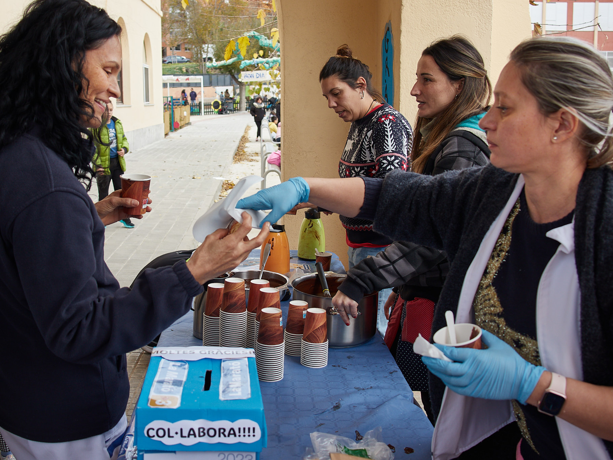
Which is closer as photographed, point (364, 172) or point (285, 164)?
point (364, 172)

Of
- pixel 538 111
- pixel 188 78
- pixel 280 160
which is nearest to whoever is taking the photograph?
pixel 538 111

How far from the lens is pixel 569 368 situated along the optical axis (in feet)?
3.62

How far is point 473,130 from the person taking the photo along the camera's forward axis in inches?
82.1

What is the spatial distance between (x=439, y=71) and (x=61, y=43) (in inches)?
66.3

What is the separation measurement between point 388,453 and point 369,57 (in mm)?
4211

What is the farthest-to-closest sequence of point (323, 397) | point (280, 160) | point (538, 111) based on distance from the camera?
point (280, 160) → point (323, 397) → point (538, 111)

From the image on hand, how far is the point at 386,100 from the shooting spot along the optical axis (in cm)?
420

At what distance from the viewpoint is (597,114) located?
1.12m

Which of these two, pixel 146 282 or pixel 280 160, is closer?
pixel 146 282

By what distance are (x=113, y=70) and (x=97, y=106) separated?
111 mm

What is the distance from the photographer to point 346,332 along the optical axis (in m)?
1.95

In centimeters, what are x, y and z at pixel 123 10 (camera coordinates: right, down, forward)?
(-531, -634, 1440)

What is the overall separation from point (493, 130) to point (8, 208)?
1.17 m

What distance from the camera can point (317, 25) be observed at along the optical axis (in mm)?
5044

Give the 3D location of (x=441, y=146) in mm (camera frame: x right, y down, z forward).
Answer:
(585, -360, 2162)

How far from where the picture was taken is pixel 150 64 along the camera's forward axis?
1809 centimetres

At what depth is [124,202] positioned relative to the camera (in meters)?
1.94

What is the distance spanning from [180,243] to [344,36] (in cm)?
349

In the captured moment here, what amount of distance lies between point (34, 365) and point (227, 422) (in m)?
0.58

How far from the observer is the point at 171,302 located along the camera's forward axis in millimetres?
1248

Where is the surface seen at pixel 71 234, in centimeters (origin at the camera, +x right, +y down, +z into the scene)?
(-54, 1, 114)

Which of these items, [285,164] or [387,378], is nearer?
[387,378]
